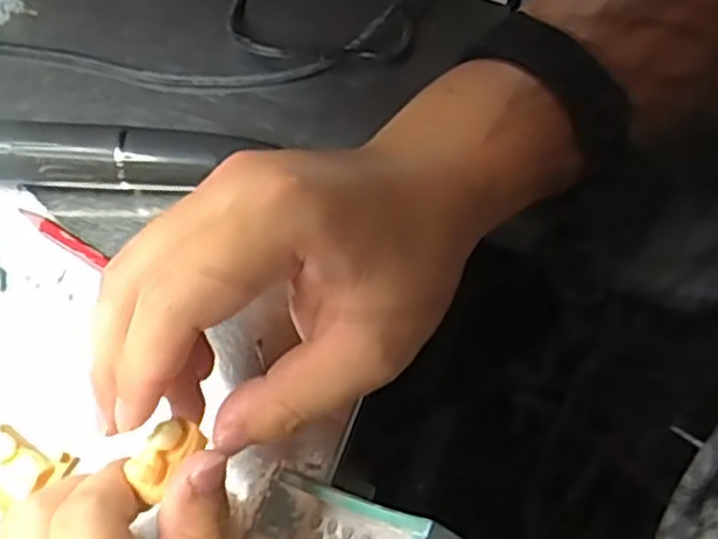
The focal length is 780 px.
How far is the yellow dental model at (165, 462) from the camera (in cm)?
23.8
